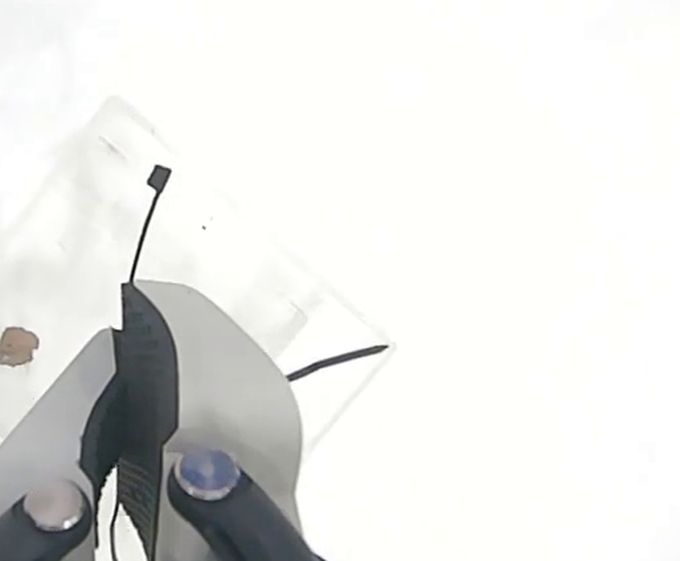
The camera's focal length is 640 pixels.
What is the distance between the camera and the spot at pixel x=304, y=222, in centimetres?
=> 20.5 centimetres
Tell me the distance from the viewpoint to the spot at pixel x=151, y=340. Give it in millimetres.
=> 101 millimetres
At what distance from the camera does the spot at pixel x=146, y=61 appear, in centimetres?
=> 17.4 centimetres
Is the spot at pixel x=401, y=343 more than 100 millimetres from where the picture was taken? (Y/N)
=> Y
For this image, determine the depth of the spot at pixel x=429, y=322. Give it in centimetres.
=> 23.1 centimetres
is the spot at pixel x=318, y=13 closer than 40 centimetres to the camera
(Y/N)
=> Y
